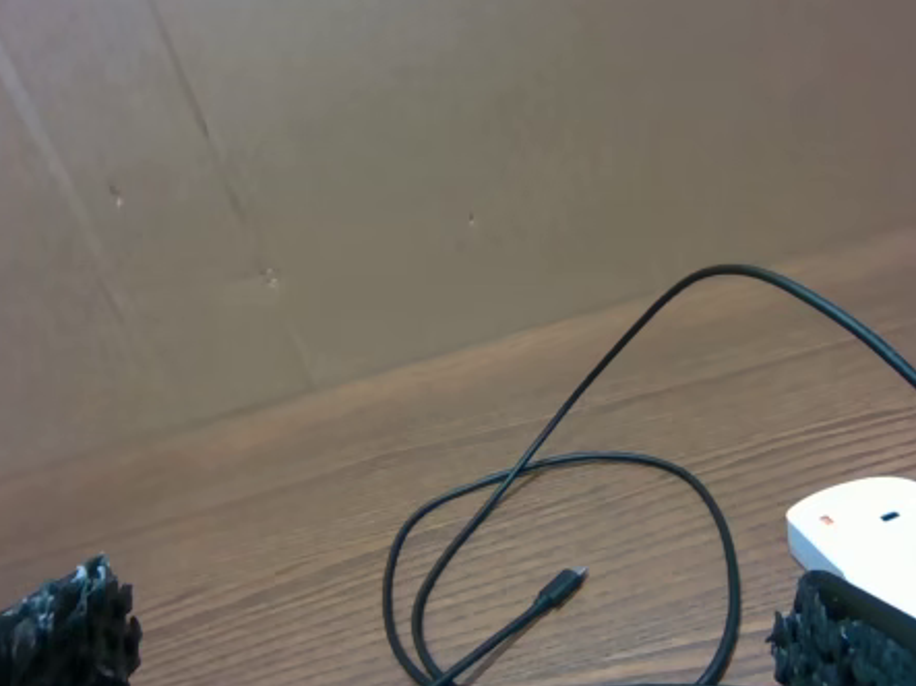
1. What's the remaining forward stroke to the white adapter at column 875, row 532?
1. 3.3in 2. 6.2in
2
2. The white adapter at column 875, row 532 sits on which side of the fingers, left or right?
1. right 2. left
1
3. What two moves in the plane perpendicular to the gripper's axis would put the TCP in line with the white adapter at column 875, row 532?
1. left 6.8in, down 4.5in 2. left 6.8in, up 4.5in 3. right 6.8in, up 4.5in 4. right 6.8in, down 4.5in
4
